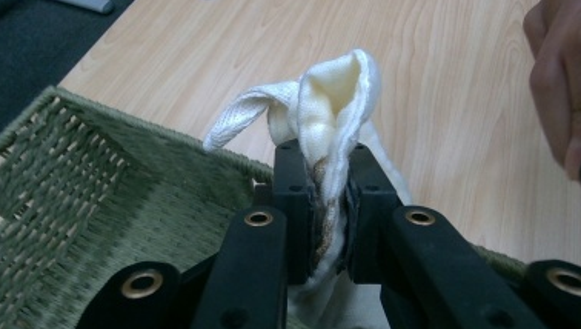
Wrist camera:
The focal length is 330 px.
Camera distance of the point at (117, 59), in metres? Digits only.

0.408

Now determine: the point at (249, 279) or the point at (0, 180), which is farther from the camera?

point at (0, 180)

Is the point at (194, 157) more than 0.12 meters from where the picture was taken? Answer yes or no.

Yes

